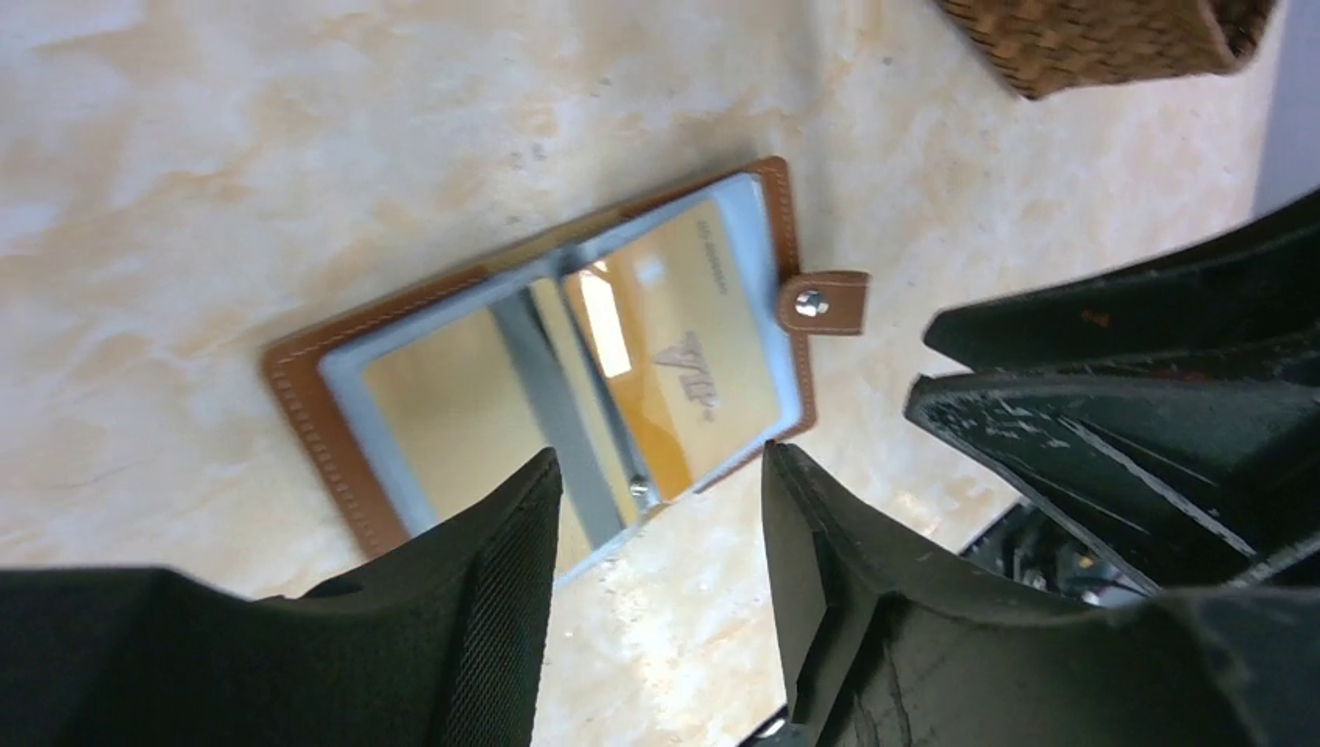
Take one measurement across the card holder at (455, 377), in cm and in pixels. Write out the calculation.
Physical span: about 16.9 cm
Opposite edges: (331, 493), (862, 275)
Span in pixels = sqrt((862 - 331)^2 + (493 - 275)^2) = 574 px
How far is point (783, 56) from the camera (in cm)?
22.0
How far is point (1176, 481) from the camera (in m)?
0.154
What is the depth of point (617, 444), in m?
0.205
